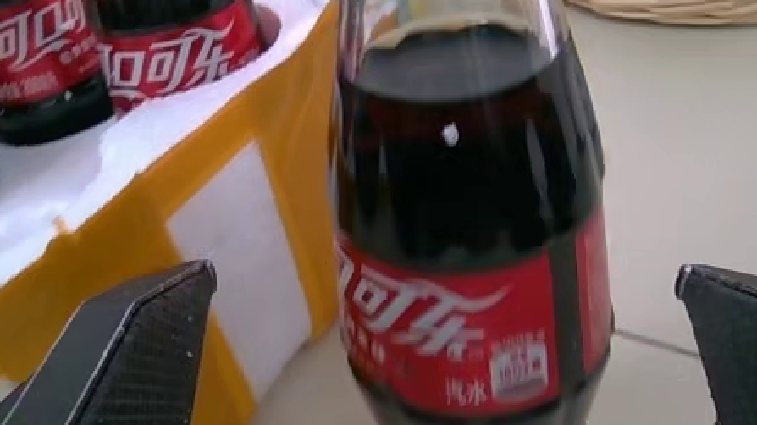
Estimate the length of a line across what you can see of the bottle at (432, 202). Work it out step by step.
Real span ≈ 4.4 cm
Edge pixels: (336, 208), (601, 193)
Span in the image = √((601 − 336)² + (208 − 193)²) = 265 px
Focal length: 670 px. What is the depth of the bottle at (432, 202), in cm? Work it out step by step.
Depth = focal length × real span ÷ span in the image = 670 × 4.4 ÷ 265 = 11.1 cm
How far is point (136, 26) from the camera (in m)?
0.17
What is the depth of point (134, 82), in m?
0.18
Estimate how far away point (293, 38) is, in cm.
18.1
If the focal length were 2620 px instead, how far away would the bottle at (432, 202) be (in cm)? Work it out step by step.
Depth = focal length × real span ÷ span in the image = 2620 × 4.4 ÷ 265 = 43.5 cm
